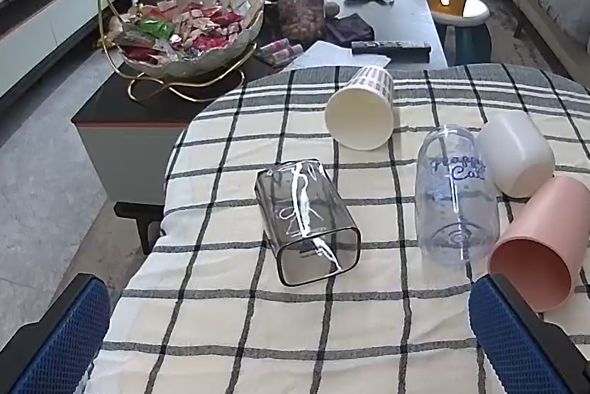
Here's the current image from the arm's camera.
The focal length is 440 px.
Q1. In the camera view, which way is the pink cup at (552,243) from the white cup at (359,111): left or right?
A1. right

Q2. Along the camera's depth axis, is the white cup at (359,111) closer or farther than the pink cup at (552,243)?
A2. farther

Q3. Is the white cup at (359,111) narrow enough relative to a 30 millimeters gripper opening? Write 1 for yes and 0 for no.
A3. 0

